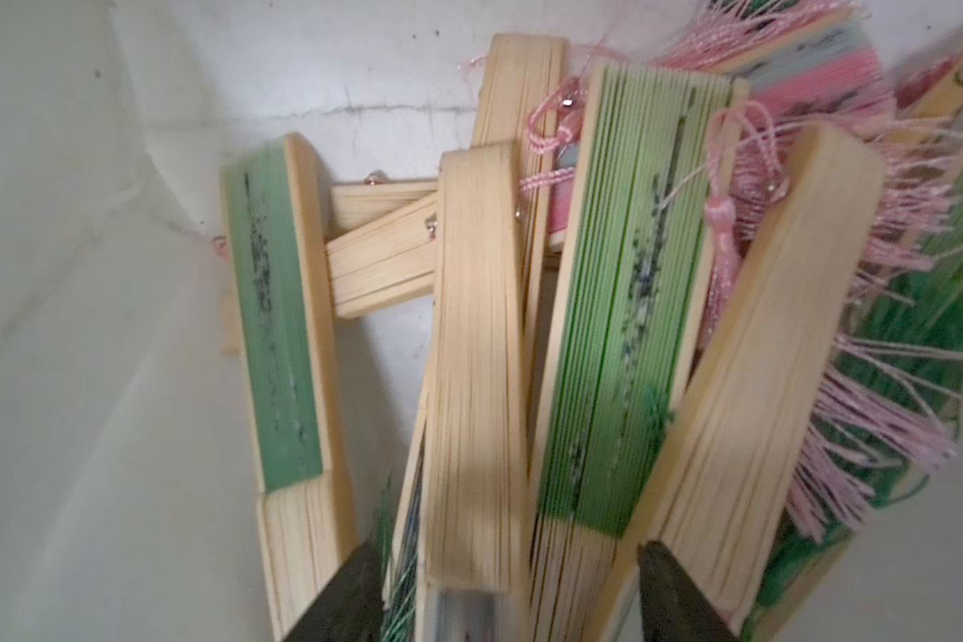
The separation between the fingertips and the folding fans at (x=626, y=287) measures 6.5 cm.
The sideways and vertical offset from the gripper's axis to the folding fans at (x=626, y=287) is 2.8 cm right and 3.8 cm up.
